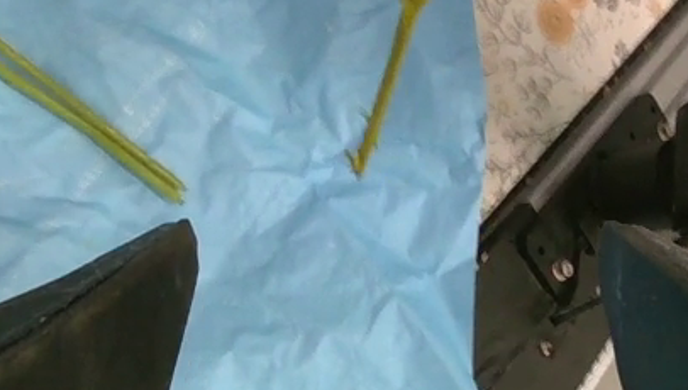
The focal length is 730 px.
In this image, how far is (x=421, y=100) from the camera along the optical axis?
15.83 inches

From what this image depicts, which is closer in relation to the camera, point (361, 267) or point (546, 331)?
point (361, 267)

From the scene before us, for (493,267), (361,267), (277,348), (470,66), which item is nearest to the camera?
(277,348)

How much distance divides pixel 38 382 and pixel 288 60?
0.324 metres

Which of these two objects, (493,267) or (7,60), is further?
(493,267)

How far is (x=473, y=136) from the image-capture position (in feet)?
1.322

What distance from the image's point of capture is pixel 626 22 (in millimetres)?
582

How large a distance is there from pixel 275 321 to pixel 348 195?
0.078m

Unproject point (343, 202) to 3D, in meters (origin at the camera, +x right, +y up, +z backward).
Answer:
(0.000, -0.004, -0.399)

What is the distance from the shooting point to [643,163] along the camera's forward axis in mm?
474

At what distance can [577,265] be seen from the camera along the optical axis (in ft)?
1.606

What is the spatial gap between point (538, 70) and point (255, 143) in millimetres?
238

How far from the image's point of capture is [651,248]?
11.9 centimetres

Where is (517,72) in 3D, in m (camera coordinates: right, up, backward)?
(0.125, 0.088, -0.509)

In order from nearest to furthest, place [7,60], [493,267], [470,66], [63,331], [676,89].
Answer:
[63,331]
[7,60]
[470,66]
[493,267]
[676,89]

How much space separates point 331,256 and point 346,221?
0.85 inches

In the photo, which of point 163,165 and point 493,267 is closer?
point 163,165

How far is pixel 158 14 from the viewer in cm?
37.5

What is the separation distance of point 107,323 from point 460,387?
1.007ft

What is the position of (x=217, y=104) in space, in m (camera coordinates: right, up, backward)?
(-0.065, 0.048, -0.385)

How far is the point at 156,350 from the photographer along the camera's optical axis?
13.1 cm

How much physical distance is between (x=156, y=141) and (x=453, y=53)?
6.77 inches

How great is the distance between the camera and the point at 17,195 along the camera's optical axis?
0.334m
